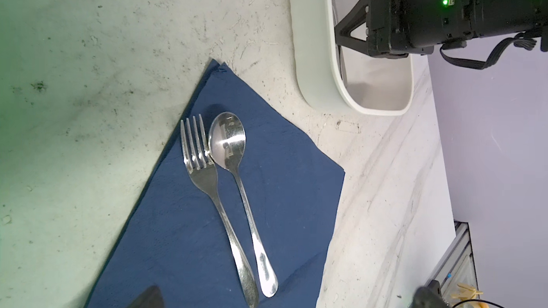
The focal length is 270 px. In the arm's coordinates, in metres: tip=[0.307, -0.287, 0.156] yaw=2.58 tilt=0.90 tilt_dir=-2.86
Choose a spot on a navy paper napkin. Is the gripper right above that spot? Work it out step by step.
Navy paper napkin: pixel (182, 238)
Spot straight below the gripper: (170, 250)
Offset right in the picture ~ 0.008 m
Offset up in the picture ~ 0.008 m
Picture right, in the arm's axes = (cos(yaw), sin(yaw)) = (cos(2.58), sin(2.58)) = (-0.846, 0.533)
Picture up, in the arm's axes = (-sin(yaw), cos(yaw)) = (-0.533, -0.846)
Move = offset right * picture right + offset up * picture up = 0.008 * (-0.846, 0.533) + 0.008 * (-0.533, -0.846) = (-0.011, -0.003) m
Target = tip + move = (0.307, -0.287) + (-0.011, -0.003) = (0.296, -0.290) m
Length of the move = sqrt((-0.011)**2 + (-0.003)**2) = 0.011 m
Lined up (within 0.02 m)? 0.011 < 0.02, so yes
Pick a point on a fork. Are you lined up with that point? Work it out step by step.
Fork: pixel (207, 177)
Spot straight below the gripper: (170, 250)
Offset right in the picture ~ 0.025 m
Offset up in the picture ~ 0.051 m
Picture right, in the arm's axes = (cos(yaw), sin(yaw)) = (cos(2.58), sin(2.58)) = (-0.846, 0.533)
Picture up, in the arm's axes = (-sin(yaw), cos(yaw)) = (-0.533, -0.846)
Move = offset right * picture right + offset up * picture up = 0.025 * (-0.846, 0.533) + 0.051 * (-0.533, -0.846) = (-0.048, -0.030) m
Target = tip + move = (0.307, -0.287) + (-0.048, -0.030) = (0.259, -0.317) m
Length of the move = sqrt((-0.048)**2 + (-0.030)**2) = 0.057 m
Lined up (within 0.02 m)? 0.057 >= 0.02, so no
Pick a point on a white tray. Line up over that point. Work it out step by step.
White tray: pixel (312, 23)
Spot straight below the gripper: (170, 250)
Offset right in the picture ~ 0.107 m
Offset up in the picture ~ 0.192 m
Picture right, in the arm's axes = (cos(yaw), sin(yaw)) = (cos(2.58), sin(2.58)) = (-0.846, 0.533)
Picture up, in the arm's axes = (-sin(yaw), cos(yaw)) = (-0.533, -0.846)
Move = offset right * picture right + offset up * picture up = 0.107 * (-0.846, 0.533) + 0.192 * (-0.533, -0.846) = (-0.193, -0.105) m
Target = tip + move = (0.307, -0.287) + (-0.193, -0.105) = (0.114, -0.392) m
Length of the move = sqrt((-0.193)**2 + (-0.105)**2) = 0.220 m
Already lined up (within 0.02 m)? 0.220 >= 0.02, so no
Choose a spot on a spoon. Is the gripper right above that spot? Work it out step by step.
Spoon: pixel (226, 140)
Spot straight below the gripper: (170, 250)
Offset right in the picture ~ 0.036 m
Offset up in the picture ~ 0.080 m
Picture right, in the arm's axes = (cos(yaw), sin(yaw)) = (cos(2.58), sin(2.58)) = (-0.846, 0.533)
Picture up, in the arm's axes = (-sin(yaw), cos(yaw)) = (-0.533, -0.846)
Move = offset right * picture right + offset up * picture up = 0.036 * (-0.846, 0.533) + 0.080 * (-0.533, -0.846) = (-0.073, -0.048) m
Target = tip + move = (0.307, -0.287) + (-0.073, -0.048) = (0.234, -0.335) m
Length of the move = sqrt((-0.073)**2 + (-0.048)**2) = 0.087 m
Lined up (within 0.02 m)? 0.087 >= 0.02, so no
